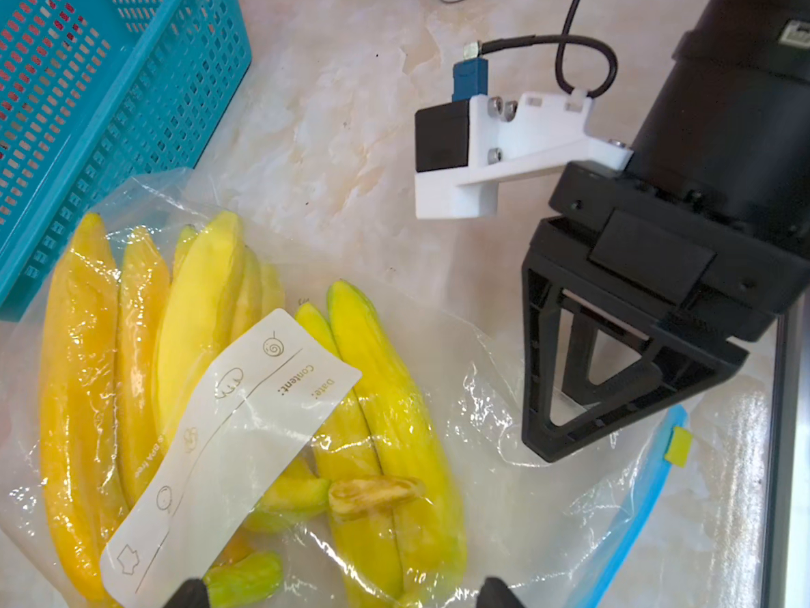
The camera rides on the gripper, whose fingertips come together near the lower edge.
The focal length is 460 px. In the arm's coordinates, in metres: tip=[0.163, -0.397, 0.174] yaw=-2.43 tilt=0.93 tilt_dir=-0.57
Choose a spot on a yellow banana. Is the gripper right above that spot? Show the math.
Yellow banana: at (78, 349)
Going straight down, the gripper lands at: (449, 573)
Gap right in the image ≈ -0.158 m
Gap up in the image ≈ 0.093 m
Image right, in the arm's axes = (cos(yaw), sin(yaw)) = (cos(-2.43), sin(-2.43)) = (-0.757, -0.653)
Image up, in the arm's axes = (-sin(yaw), cos(yaw)) = (0.653, -0.757)
Move = gap right × image right + gap up × image up = -0.158 × (-0.757, -0.653) + 0.093 × (0.653, -0.757) = (0.180, 0.033) m
Goal = tip + move = (0.163, -0.397) + (0.180, 0.033) = (0.343, -0.364) m
Distance to move = √(0.180² + 0.033²) = 0.183 m
Lined up (within 0.02 m)? 0.183 ≥ 0.02, so no
